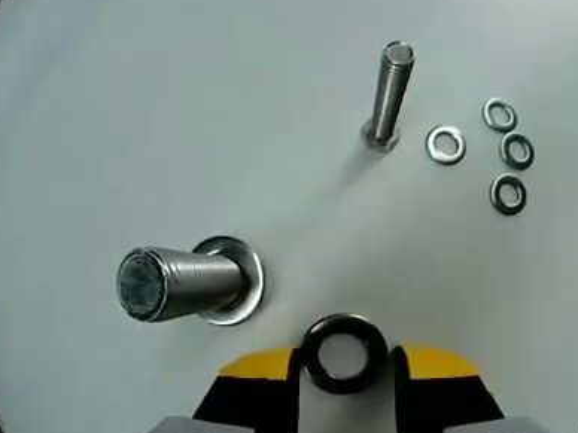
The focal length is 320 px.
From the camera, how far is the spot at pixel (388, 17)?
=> About 145 millimetres.
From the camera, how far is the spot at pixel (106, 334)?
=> About 145 millimetres.
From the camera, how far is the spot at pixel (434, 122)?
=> About 130 millimetres.
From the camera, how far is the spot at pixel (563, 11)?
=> About 125 millimetres.
